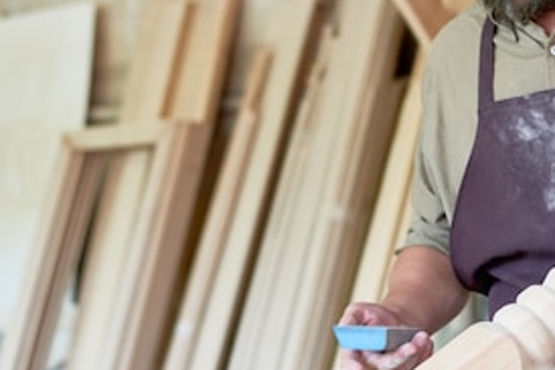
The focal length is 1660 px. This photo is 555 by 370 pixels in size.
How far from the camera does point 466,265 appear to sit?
9.78 ft

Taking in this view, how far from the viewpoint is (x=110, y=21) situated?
6462mm

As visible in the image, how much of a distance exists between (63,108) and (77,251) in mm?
590

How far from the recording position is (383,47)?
5.40 m

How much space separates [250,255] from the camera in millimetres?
5701

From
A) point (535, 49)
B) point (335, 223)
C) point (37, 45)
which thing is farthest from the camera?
point (37, 45)

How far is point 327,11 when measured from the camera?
5.76 m

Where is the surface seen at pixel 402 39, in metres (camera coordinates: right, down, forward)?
(0.42, -0.49, 5.52)

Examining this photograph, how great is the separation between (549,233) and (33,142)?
3.95m

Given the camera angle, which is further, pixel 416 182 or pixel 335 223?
pixel 335 223

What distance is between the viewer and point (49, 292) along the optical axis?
6.12 meters

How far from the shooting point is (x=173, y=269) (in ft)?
19.3

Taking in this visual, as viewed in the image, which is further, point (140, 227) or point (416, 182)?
point (140, 227)

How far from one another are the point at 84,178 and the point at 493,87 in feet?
11.1

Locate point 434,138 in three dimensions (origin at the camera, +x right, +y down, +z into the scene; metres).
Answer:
(0.30, -0.09, 3.10)

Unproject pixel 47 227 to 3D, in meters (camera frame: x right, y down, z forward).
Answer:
(-0.84, 0.15, 6.08)

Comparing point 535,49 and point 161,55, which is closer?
point 535,49

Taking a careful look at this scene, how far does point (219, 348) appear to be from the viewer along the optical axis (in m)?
5.64

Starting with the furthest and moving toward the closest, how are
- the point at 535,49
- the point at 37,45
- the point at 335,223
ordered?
the point at 37,45
the point at 335,223
the point at 535,49

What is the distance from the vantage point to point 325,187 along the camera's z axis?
5.38 m

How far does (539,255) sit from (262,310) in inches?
108

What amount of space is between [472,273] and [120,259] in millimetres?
3092

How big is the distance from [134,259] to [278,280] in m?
0.60
